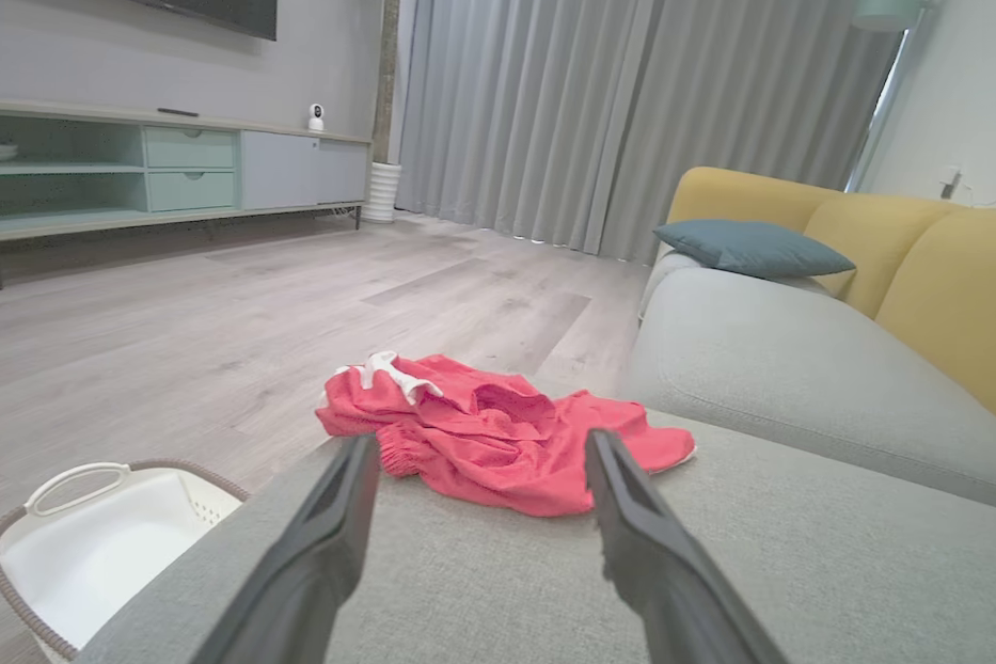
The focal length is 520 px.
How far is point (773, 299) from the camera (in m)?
1.219
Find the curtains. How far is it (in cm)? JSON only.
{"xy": [607, 113], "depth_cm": 341.7}
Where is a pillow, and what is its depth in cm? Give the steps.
Location: (751, 250)
Endpoints: (654, 230), (855, 267)
Size in the image = √((855 - 654)² + (267 - 230)²) = 204 px
Actual size ≈ 65.5 cm
Distance from the camera = focal length × actual size / size in the image = 520 × 65.5 / 204 = 167.0 cm
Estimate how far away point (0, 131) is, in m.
1.447
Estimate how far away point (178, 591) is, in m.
0.278
